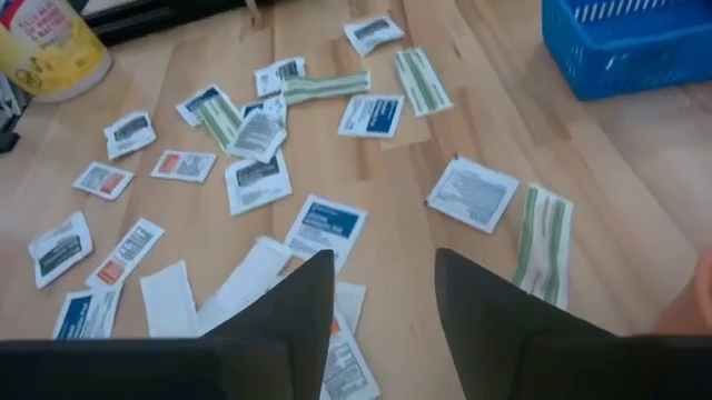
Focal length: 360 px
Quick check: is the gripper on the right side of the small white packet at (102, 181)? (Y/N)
Y
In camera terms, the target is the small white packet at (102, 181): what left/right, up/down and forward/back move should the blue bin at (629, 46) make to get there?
417 millimeters to the left, 81 millimeters down, 112 millimeters forward
